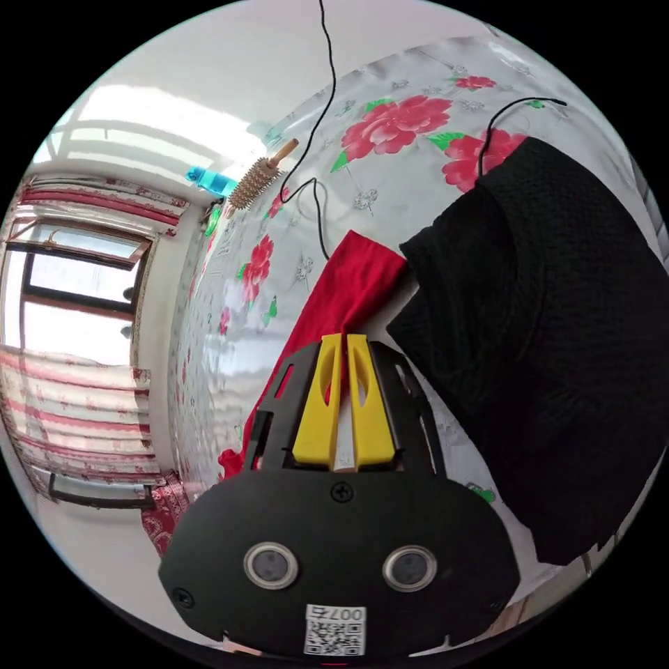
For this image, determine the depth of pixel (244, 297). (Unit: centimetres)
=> roughly 54.4 centimetres
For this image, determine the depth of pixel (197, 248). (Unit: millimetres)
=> roughly 1503 millimetres
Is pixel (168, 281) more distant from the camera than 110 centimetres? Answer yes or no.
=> yes
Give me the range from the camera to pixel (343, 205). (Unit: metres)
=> roughly 0.309 metres
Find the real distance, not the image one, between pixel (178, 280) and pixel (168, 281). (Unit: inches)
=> roughly 4.5 inches
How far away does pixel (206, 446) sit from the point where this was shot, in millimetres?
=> roughly 770 millimetres
